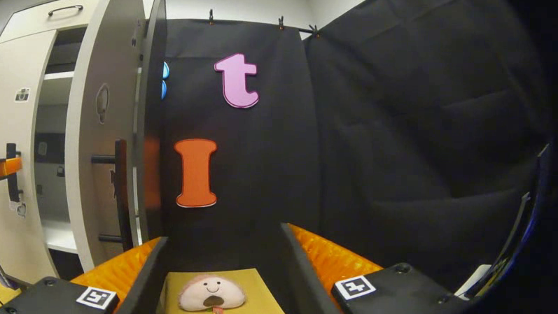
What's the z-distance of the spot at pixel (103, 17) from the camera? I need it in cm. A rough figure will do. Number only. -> 12
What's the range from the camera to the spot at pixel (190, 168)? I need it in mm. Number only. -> 682
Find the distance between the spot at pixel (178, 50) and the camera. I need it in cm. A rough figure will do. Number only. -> 68
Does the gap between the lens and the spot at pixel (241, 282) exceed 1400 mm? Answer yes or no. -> No
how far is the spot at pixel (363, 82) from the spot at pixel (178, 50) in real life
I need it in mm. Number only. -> 726
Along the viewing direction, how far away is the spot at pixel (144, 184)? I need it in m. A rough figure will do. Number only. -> 0.32
